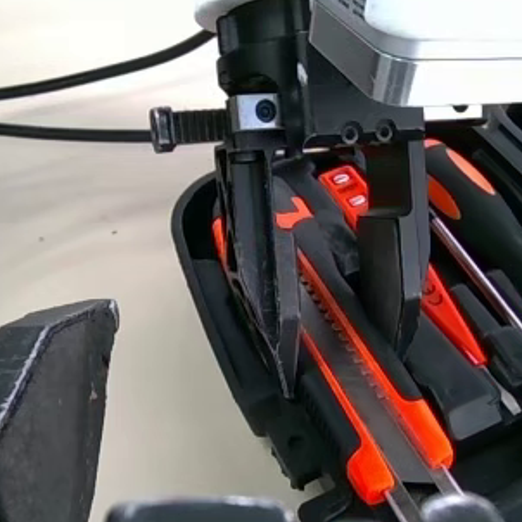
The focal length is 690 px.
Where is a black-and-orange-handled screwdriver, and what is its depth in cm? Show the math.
Pixel: (472, 210)
Opposite edges: (467, 249), (511, 210)
Size in the image = √((511 - 467)² + (249 - 210)²) = 59 px
Real size ≈ 2.2 cm
Distance from the camera = focal length · real size / size in the image = 690 · 2.2 / 59 = 25.7 cm
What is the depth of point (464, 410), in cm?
21.2
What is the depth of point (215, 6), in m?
0.177
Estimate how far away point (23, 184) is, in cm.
31.5
